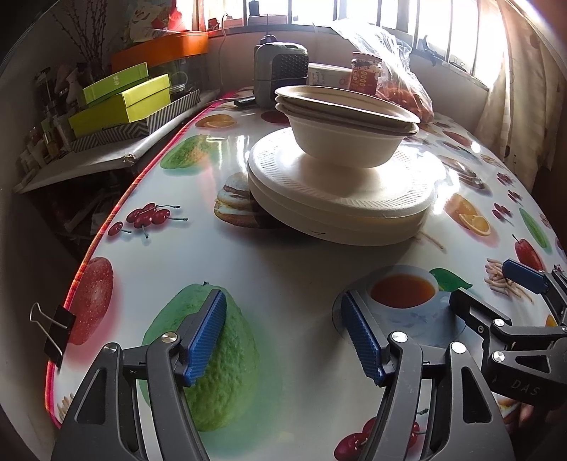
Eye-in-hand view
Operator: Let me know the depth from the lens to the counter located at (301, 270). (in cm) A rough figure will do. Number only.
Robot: 14
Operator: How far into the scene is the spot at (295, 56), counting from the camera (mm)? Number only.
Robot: 289
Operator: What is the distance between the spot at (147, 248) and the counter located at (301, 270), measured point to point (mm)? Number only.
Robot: 120
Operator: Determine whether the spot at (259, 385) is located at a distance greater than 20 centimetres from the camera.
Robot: no
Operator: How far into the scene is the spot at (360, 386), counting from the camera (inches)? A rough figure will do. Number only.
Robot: 4
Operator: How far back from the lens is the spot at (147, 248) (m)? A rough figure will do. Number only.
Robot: 0.15
